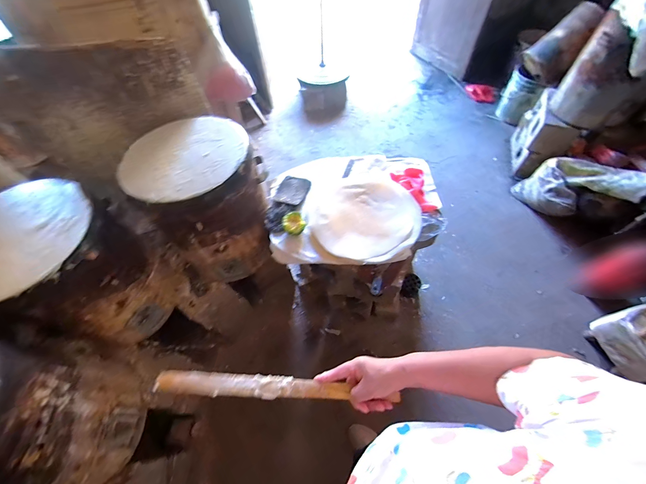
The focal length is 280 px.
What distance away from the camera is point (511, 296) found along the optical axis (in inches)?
56.11

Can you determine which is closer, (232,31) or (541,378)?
(541,378)

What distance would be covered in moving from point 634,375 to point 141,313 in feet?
6.154

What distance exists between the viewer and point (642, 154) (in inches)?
48.66

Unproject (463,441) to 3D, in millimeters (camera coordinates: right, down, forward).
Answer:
(153, 217, 303)

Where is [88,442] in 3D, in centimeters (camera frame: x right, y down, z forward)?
(-60.2, 51.5, 71.4)

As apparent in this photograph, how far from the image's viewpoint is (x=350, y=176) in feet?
3.780

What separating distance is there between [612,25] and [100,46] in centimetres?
219.5

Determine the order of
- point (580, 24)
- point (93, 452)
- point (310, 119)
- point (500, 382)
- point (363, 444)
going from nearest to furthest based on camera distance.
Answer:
1. point (500, 382)
2. point (93, 452)
3. point (363, 444)
4. point (580, 24)
5. point (310, 119)

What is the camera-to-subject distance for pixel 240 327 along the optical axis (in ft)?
4.494

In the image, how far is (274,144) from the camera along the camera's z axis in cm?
223.8

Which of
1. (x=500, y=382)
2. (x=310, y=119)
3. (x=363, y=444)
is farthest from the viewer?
(x=310, y=119)

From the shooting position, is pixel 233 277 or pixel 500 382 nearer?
pixel 500 382

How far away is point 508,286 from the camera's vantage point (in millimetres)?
1447

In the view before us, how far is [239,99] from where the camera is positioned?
202.5 centimetres

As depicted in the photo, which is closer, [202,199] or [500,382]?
[500,382]

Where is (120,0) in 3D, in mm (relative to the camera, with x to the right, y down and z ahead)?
(-1032, -1237, 1419)

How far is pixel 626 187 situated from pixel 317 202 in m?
1.330

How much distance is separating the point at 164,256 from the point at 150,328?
27.7 cm

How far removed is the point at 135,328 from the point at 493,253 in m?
1.718

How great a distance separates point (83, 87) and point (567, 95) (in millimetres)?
2284

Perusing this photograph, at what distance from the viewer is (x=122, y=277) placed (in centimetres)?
83.1

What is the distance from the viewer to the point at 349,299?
1231 mm
